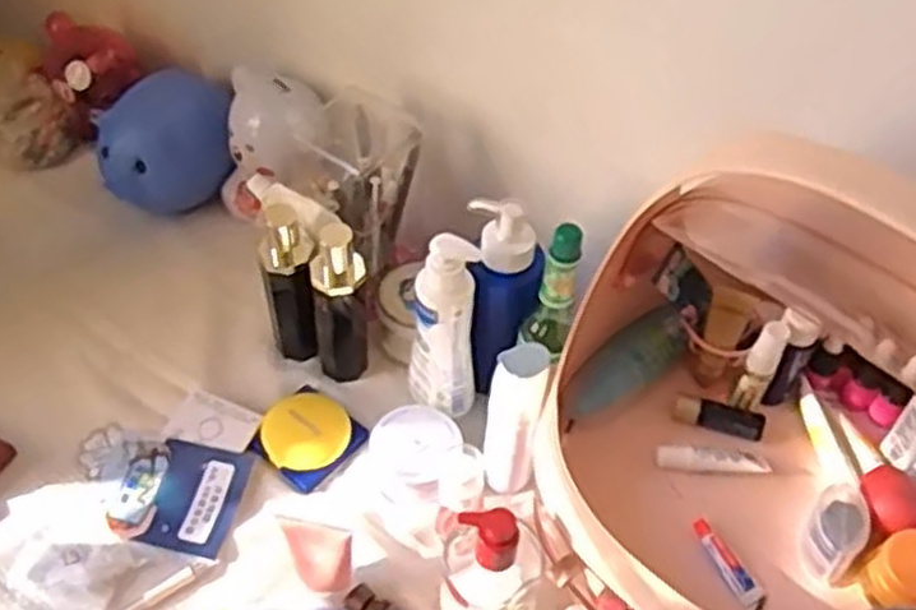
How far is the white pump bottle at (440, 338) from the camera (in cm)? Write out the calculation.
Edge pixels: (447, 233), (441, 412)
Physical size ≈ 14.8 cm
Size in the image = √((447 − 441)² + (412 − 233)²) = 179 px
Focal length ≈ 950 px
Distance from the camera = focal length × physical size ÷ size in the image = 950 × 14.8 ÷ 179 = 78.5 cm
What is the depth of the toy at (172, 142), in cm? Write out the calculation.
Edge pixels: (163, 69), (164, 217)
Physical size ≈ 15.9 cm
Size in the image = √((164 − 163)² + (217 − 69)²) = 148 px
Distance from the camera = focal length × physical size ÷ size in the image = 950 × 15.9 ÷ 148 = 102.1 cm
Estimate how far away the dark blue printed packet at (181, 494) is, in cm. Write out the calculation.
Edge pixels: (134, 463), (245, 490)
Physical size ≈ 9.8 cm
Size in the image = √((245 − 134)² + (490 − 463)²) = 114 px
Distance from the camera = focal length × physical size ÷ size in the image = 950 × 9.8 ÷ 114 = 81.7 cm
